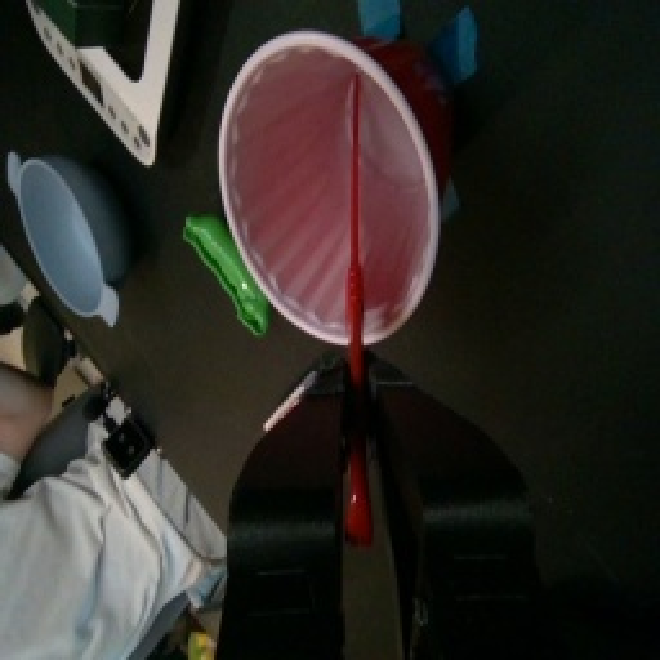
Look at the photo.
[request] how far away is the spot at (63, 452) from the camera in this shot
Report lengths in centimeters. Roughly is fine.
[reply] 80 cm
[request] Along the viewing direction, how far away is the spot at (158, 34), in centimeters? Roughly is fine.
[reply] 27 cm
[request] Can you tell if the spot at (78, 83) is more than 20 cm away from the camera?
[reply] yep
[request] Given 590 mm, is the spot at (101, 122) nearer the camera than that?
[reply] yep
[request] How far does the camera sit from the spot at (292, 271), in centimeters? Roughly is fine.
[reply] 20 cm
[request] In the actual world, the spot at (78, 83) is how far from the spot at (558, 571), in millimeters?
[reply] 485 mm
